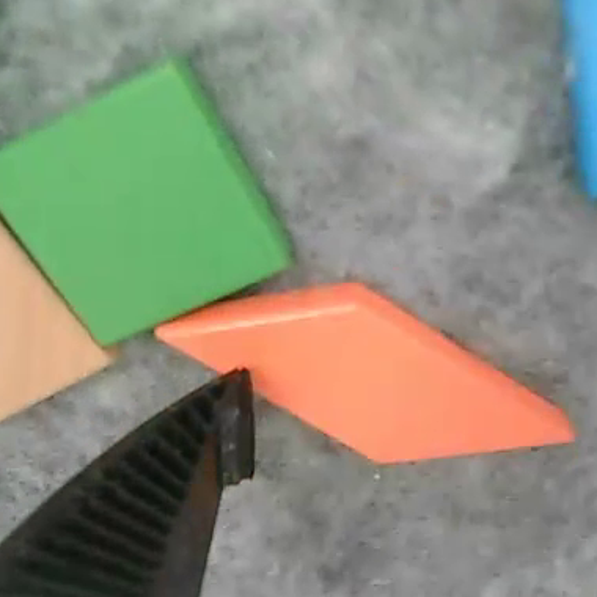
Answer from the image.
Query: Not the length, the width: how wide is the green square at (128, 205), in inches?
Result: 1.5 in wide.
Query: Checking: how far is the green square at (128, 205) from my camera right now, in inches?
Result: 4.3 in from the camera.
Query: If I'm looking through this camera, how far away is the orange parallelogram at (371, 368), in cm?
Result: That's 12.4 cm.
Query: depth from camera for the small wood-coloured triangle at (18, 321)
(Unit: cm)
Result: 11.9 cm or so.
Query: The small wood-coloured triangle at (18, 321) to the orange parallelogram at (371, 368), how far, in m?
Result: Best guess: 0.061 m.
